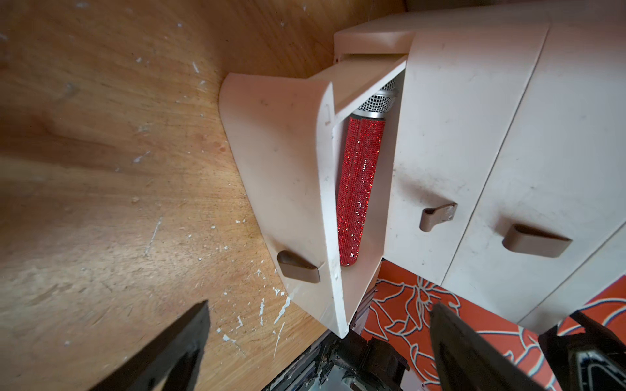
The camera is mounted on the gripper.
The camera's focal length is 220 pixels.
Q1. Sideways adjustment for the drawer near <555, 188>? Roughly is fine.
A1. 168 mm to the right.

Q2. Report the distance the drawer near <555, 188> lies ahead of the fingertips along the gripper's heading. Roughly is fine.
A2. 75 mm.

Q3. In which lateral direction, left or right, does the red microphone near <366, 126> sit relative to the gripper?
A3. Right.

